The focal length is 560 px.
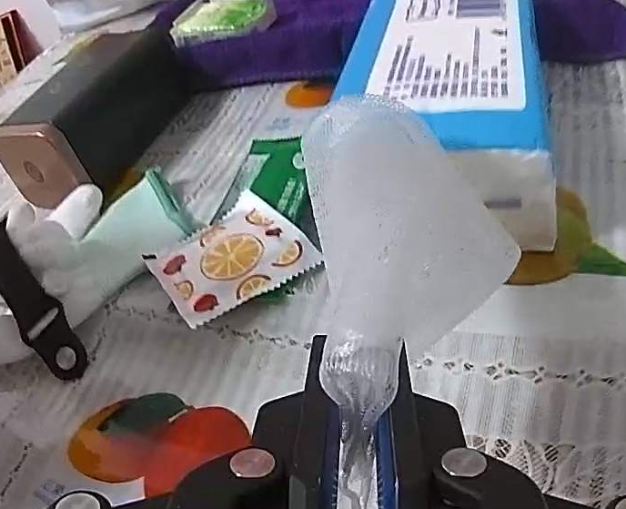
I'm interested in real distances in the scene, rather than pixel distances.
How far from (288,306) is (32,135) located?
191mm

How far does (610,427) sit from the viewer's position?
0.510ft

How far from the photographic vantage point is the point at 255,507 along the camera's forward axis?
0.251ft

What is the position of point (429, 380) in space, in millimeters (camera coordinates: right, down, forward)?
(40, 44, 189)

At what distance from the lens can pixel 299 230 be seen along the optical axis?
258 millimetres

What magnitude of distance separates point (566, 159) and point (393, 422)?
198 millimetres

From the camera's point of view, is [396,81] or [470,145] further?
[396,81]

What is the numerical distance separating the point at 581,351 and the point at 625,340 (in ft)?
0.055

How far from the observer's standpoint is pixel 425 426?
0.300 ft

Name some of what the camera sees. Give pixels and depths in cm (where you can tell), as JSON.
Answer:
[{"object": "glove", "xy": [45, 242], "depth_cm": 25.6}, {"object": "clear plastic bag", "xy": [399, 218]}, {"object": "black strap", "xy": [30, 306], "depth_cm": 23.5}]

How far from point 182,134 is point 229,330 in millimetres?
180

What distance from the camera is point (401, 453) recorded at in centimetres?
8.4

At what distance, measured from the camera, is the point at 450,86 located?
0.206 meters

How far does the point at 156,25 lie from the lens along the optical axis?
448mm

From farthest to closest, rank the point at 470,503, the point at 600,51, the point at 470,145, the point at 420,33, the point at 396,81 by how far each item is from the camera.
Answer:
the point at 600,51
the point at 420,33
the point at 396,81
the point at 470,145
the point at 470,503

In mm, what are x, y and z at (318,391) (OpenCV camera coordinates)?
(1, 25, 102)

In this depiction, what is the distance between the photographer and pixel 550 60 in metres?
0.301
